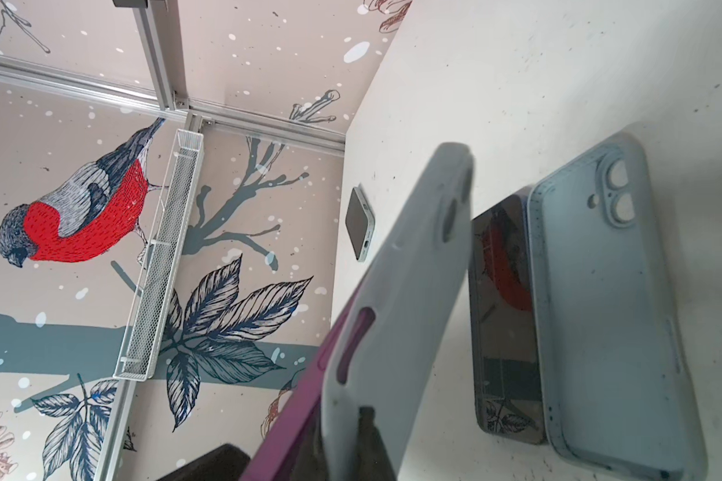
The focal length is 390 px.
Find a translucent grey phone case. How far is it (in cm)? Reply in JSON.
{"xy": [616, 385], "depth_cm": 18.7}
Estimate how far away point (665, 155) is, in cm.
18.3
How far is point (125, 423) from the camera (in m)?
0.697
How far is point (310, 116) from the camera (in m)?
0.918
